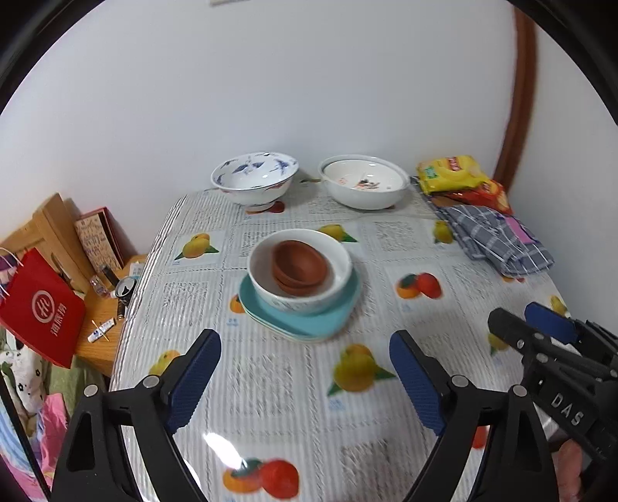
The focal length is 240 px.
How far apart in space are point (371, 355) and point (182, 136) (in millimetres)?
603

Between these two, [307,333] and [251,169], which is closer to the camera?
[307,333]

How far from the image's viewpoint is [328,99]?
441mm

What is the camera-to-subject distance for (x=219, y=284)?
35.6 centimetres

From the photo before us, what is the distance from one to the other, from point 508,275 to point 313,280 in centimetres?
38.8

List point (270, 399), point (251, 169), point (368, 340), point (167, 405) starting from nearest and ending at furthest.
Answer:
point (167, 405) → point (270, 399) → point (368, 340) → point (251, 169)

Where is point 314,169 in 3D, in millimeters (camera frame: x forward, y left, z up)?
(568, -22, 252)

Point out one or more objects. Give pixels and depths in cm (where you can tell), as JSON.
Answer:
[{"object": "wide white bowl", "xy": [363, 185]}, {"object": "blue-patterned bowl", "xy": [255, 177], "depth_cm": 52.5}, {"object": "red paper bag", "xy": [42, 309]}, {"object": "folded grey checked cloth", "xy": [498, 239], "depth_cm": 32.9}]

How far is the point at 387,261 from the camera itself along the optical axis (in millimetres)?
383

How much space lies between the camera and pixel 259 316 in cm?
27.1

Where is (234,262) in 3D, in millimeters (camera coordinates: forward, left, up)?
(384, 118, 11)

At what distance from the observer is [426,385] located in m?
0.072

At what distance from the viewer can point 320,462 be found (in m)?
0.191

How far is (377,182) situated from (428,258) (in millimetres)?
246

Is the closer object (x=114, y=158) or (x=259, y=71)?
(x=259, y=71)

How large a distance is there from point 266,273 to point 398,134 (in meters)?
0.505

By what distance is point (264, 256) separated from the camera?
0.299 metres

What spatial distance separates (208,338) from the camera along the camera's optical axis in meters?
0.099
